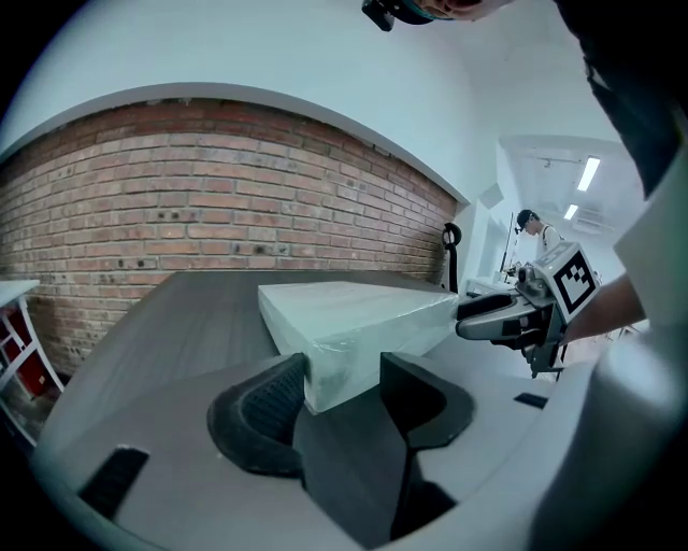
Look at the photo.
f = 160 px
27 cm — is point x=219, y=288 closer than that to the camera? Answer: No
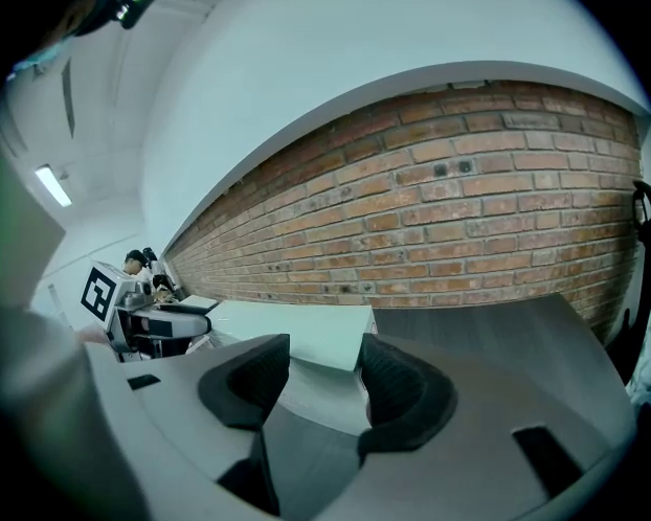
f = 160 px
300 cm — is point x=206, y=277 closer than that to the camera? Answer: Yes
